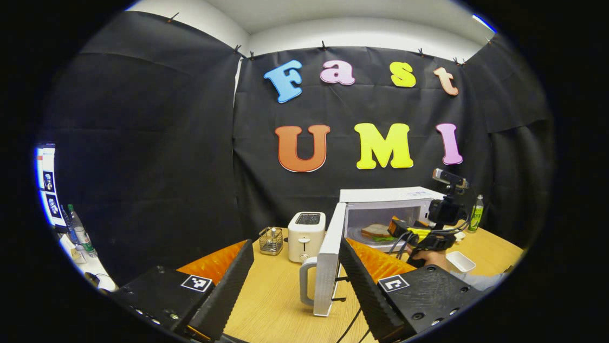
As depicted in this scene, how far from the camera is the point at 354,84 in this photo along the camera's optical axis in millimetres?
913

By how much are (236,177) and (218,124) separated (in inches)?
14.17

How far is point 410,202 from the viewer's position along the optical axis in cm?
48.3

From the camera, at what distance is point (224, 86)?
84.0 centimetres

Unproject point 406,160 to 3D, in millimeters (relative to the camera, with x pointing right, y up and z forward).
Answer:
(575, 67, 861)

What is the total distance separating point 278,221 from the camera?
0.958m

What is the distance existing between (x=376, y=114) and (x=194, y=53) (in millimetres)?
1143

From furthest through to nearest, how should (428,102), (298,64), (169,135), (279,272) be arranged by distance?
1. (298,64)
2. (428,102)
3. (169,135)
4. (279,272)

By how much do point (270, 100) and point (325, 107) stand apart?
342mm

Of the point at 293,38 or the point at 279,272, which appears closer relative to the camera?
the point at 279,272

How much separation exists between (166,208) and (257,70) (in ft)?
3.617

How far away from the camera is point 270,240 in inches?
22.51

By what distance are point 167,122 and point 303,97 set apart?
76.6 cm

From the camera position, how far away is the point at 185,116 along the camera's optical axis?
2.138ft

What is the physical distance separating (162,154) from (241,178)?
48.1cm

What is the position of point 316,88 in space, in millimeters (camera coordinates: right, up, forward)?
(74, 579, 947)

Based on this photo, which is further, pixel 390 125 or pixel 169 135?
pixel 390 125

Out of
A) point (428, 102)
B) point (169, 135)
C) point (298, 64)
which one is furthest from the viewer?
point (298, 64)

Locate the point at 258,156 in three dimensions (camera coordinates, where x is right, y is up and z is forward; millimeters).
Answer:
(-262, 97, 950)

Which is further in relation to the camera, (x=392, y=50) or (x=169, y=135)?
(x=392, y=50)

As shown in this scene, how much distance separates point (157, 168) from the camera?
0.544 meters

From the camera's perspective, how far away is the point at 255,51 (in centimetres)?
102.3

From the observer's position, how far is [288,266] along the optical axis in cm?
47.9
